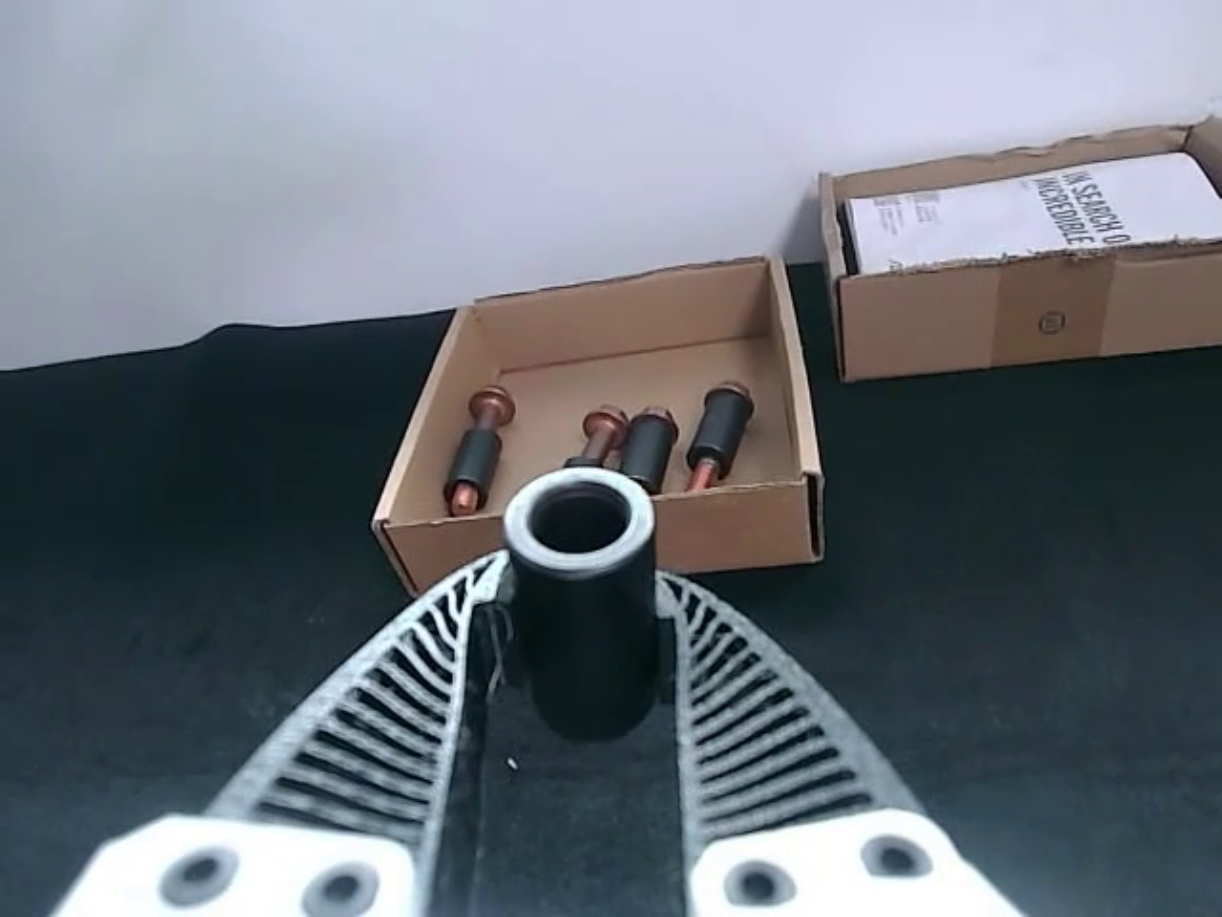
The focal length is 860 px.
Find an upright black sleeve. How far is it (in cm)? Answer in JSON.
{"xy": [583, 640], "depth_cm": 11.7}
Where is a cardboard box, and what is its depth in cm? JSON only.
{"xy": [741, 532], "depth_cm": 29.3}
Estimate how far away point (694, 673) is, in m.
0.11
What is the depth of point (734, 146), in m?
0.43
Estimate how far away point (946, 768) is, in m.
0.24
